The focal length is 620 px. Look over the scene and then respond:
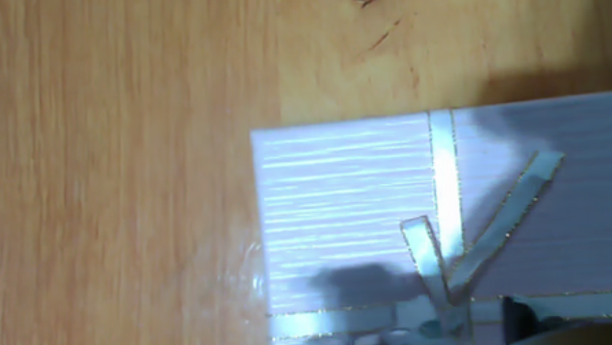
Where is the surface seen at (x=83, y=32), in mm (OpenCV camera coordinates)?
(-99, -63, 290)

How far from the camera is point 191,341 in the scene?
0.277 meters

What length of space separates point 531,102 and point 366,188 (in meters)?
0.070

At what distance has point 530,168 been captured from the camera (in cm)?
22.6

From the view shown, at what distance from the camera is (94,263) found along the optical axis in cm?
28.5

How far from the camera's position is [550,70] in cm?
26.0

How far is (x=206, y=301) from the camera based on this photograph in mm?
277

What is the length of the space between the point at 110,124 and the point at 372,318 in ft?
0.477

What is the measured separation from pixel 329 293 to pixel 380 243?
2.7 cm

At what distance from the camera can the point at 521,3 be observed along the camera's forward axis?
263mm

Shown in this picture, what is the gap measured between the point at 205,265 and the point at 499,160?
13.4 cm

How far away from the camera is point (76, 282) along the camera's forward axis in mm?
285

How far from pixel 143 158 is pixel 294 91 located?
0.073 m

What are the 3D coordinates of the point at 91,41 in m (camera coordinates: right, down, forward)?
(-0.095, -0.058, 0.290)

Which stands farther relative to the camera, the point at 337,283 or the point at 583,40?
the point at 583,40

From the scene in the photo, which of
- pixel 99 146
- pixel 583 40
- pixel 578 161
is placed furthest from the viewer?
pixel 99 146

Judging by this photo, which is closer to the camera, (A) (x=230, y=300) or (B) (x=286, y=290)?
(B) (x=286, y=290)

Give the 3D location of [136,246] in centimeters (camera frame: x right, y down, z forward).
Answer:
(-7.4, 3.3, 28.2)

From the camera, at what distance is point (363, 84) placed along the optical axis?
272 millimetres

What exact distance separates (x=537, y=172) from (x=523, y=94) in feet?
0.164

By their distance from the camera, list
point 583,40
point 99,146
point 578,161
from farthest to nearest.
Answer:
point 99,146 > point 583,40 > point 578,161

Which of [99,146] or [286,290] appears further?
[99,146]

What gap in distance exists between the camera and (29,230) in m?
0.290
